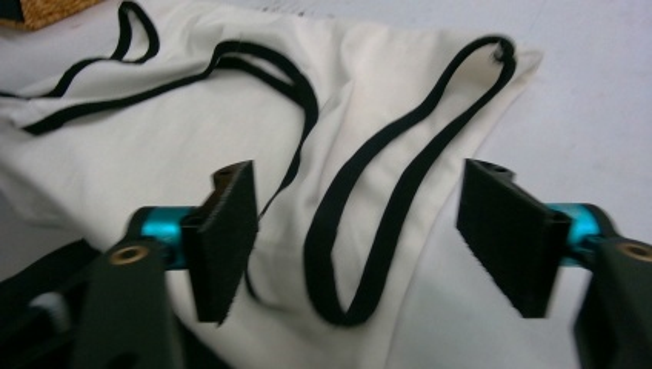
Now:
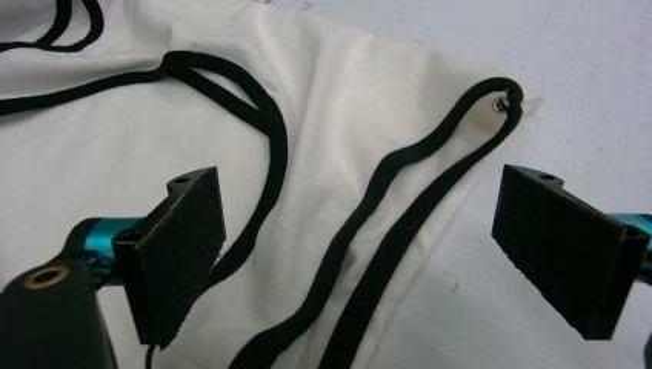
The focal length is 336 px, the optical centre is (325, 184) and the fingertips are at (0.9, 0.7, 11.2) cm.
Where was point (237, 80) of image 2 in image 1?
[275, 61]
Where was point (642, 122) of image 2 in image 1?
[637, 71]
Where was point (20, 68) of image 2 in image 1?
[104, 76]
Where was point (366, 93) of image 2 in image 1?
[383, 70]
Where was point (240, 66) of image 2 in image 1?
[278, 52]
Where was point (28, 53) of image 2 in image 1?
[108, 64]
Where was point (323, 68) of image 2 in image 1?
[346, 53]
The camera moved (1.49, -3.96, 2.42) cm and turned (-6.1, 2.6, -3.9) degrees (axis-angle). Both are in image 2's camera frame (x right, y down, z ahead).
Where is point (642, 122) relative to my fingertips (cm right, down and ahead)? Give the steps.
In image 1: (637, 71)
Lens distortion: small
With the camera's turn undone = (637, 71) rotated by (6.1, -2.6, 3.9) degrees = (629, 57)
Disparity in y = 57 - 122 = -65 px
Pixels from centre = 57 - 184 = -127 px
Depth = (focal length * move down - pixels from centre * move ahead) / disparity = (336 * (-3.96) - (-127) * 2.42) / (-65) = (-1330.56 - (-307.34)) / (-65) = -1023.22 / (-65) = 15.7 cm
Right of the camera: about 15.0 cm
Down from the camera: about -2.9 cm
Offset = (right, down, depth) - fingertips = (15.0, -2.9, 15.7) - (0.9, 0.7, 11.2) = (14.1, -3.6, 4.5) cm
Between the fingers? no
